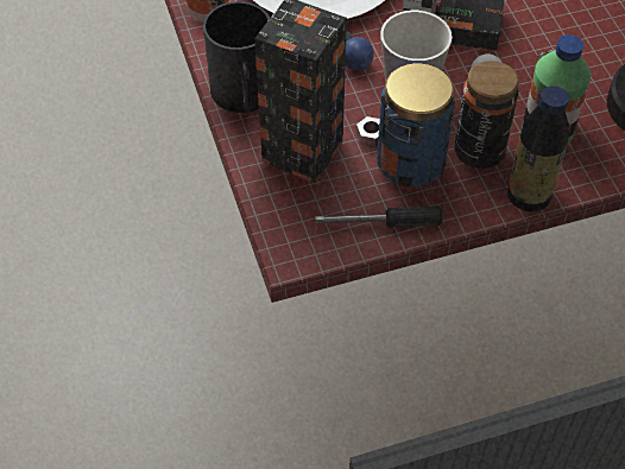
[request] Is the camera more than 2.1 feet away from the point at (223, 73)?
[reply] yes
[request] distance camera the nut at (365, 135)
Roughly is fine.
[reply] It's roughly 4 feet from the lens.
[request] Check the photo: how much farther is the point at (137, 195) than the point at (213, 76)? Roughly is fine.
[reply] By about 4 feet.
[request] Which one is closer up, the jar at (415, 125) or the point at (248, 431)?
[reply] The jar at (415, 125) is closer to the camera.
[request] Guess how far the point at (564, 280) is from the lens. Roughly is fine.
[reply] 8 feet or so.
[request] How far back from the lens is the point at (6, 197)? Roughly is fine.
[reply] The point at (6, 197) sits about 8 feet away.
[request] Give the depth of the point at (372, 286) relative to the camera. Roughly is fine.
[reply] Somewhere near 8 feet.
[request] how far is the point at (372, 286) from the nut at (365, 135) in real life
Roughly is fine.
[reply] Just about 3 feet.
